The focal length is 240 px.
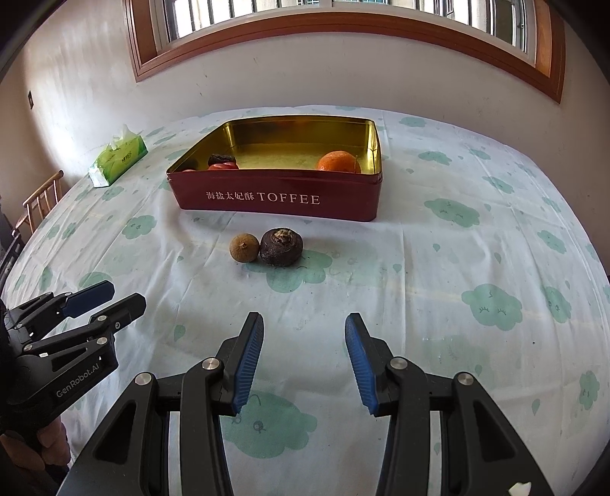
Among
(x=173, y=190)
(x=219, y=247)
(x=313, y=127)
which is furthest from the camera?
(x=313, y=127)

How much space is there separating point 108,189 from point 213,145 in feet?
0.878

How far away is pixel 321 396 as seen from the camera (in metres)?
0.127

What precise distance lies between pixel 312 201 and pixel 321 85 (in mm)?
559

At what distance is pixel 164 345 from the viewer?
14.9 cm

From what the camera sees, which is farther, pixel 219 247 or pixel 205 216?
pixel 205 216

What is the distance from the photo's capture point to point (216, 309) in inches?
6.67

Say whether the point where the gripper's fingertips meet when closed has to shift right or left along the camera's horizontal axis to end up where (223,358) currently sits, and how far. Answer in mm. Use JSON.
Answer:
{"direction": "left", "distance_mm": 32}

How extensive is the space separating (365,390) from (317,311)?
0.304ft

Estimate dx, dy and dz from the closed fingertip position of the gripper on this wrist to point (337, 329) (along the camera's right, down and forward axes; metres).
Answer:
(0.022, 0.012, 0.026)

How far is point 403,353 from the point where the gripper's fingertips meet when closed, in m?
0.072

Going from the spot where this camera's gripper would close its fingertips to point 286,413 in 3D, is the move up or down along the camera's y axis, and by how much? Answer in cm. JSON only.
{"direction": "down", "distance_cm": 5.8}

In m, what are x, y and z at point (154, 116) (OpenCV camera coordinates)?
(-0.638, -0.608, 0.717)

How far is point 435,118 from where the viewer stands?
0.515 m

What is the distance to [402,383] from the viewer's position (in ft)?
0.210

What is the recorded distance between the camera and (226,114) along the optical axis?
20.48 inches

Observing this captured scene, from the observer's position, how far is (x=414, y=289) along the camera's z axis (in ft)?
0.555

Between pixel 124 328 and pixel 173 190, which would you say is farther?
pixel 173 190

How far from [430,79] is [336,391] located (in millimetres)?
732

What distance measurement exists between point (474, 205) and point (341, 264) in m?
0.202

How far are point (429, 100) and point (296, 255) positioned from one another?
647 mm

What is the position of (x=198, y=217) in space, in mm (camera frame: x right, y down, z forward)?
(-118, -46, 242)

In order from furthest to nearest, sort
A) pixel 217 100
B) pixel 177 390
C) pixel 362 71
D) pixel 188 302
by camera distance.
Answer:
pixel 217 100 > pixel 362 71 > pixel 188 302 > pixel 177 390

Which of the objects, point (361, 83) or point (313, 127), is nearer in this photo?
point (313, 127)

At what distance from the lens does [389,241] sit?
0.202 m

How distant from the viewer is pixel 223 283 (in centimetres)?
18.5

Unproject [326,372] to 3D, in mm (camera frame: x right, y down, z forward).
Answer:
(14, 72, 136)
